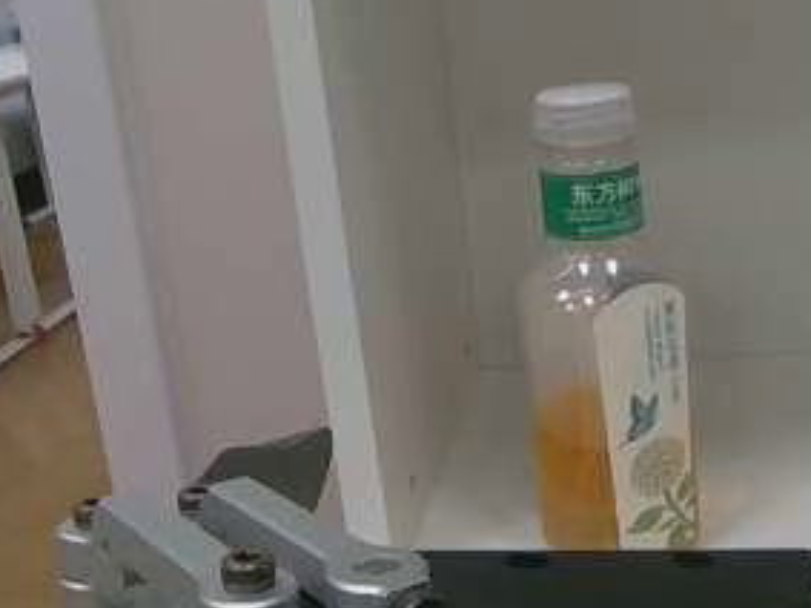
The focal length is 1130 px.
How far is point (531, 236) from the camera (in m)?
0.678
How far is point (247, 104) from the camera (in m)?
0.690
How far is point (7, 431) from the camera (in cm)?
246.5
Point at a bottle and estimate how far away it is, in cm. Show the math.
Location: (597, 319)
Opposite edges: (523, 323), (683, 312)
Span in the image = sqrt((683 - 523)**2 + (323 - 312)**2) = 160 px
Real span ~ 6.5 cm
Distance = focal length * real span / span in the image = 1130 * 6.5 / 160 = 45.9 cm
